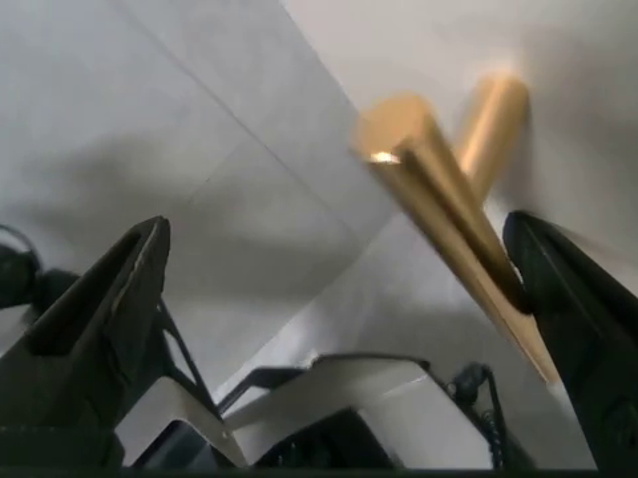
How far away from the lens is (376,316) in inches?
34.35

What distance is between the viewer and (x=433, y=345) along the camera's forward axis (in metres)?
0.784

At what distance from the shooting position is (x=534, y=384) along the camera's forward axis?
26.44 inches

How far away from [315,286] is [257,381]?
0.740 feet

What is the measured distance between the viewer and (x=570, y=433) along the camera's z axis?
618 mm

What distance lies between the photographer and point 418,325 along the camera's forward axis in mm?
816

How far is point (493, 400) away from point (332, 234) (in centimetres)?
39.0

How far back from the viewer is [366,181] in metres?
0.789

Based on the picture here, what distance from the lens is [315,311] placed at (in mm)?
960

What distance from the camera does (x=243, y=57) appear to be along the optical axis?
56.8 cm

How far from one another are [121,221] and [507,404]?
25.44 inches

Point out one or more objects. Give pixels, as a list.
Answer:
- gold handle (440, 186)

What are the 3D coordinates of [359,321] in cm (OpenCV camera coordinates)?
(8.0, 16.8, 89.0)

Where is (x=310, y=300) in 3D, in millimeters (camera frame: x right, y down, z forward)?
(-20, 134, 952)

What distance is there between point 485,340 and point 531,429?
0.146 metres
